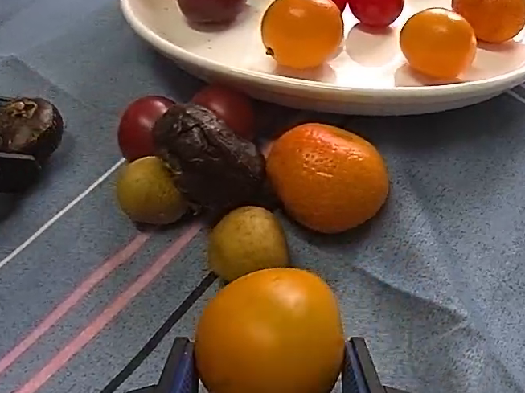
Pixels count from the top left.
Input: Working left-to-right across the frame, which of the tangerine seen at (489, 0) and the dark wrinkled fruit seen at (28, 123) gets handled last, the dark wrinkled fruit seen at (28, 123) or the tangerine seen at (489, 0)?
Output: the tangerine
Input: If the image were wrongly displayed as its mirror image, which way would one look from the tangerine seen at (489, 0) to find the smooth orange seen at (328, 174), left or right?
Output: right
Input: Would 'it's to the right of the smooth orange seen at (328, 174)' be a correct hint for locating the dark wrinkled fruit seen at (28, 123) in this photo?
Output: no
